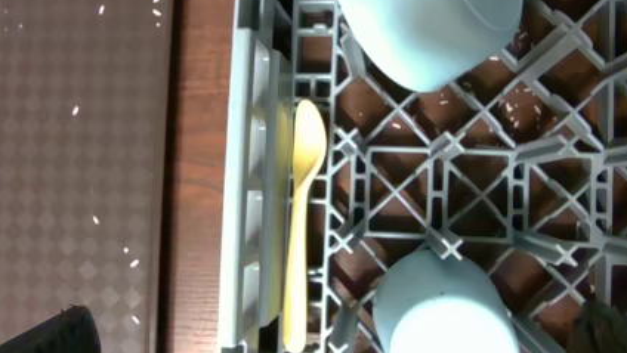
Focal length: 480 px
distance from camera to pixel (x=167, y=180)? 34.8 centimeters
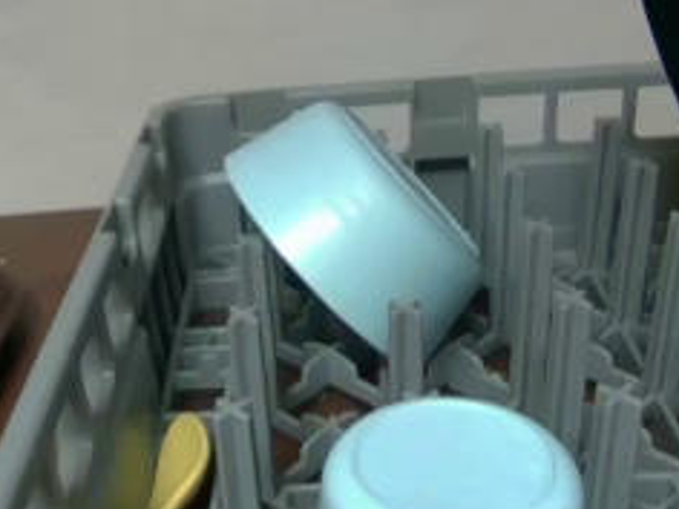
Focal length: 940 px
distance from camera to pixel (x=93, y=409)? 30.4 centimeters
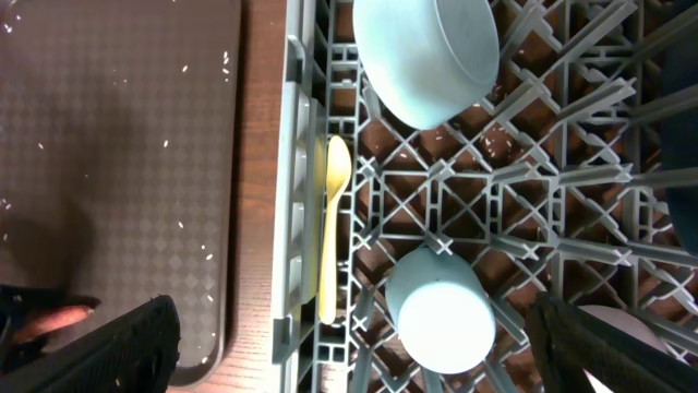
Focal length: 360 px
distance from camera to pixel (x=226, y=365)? 33.9 centimeters
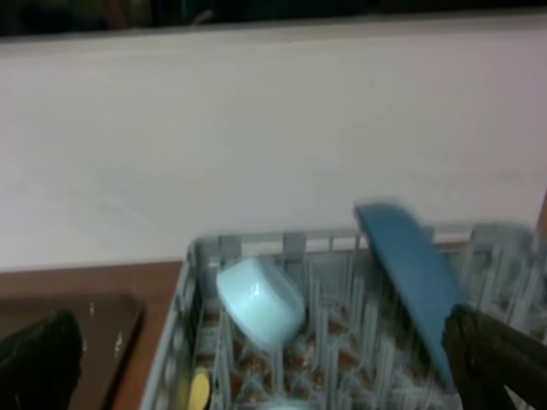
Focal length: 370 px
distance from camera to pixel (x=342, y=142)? 60.8 centimeters
